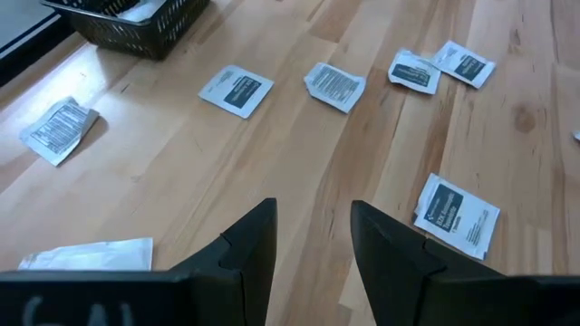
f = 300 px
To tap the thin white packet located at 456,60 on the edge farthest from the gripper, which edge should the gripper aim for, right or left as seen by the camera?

right

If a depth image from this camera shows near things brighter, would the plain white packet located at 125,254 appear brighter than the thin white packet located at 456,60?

yes

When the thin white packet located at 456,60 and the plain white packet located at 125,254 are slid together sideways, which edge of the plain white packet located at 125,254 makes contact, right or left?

right

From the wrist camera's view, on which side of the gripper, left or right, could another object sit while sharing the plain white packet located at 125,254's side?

left

